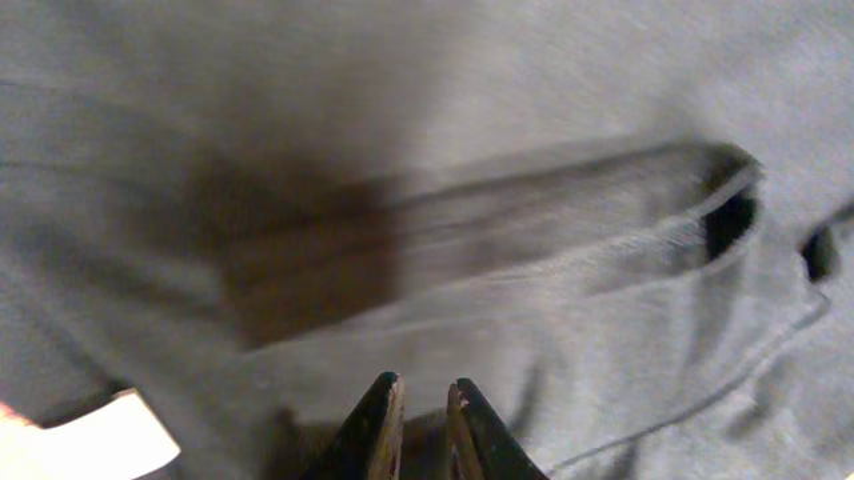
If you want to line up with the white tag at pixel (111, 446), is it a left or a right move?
Left.

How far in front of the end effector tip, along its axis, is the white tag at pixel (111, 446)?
0.9 in.

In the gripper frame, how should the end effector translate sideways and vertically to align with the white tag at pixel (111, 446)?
3.9 in to the left / 1.8 in down.

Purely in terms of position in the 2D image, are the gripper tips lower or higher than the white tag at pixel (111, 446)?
Higher.

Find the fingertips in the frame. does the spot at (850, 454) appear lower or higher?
Lower.

